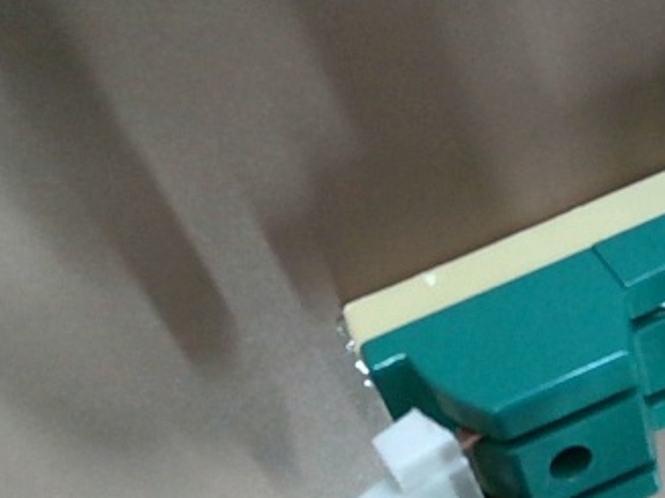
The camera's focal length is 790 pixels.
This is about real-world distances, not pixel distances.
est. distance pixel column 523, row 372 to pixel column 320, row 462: 7.3 centimetres
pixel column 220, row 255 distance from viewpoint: 16.3 centimetres
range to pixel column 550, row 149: 16.2 centimetres
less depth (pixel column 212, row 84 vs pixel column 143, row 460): pixel column 212, row 84
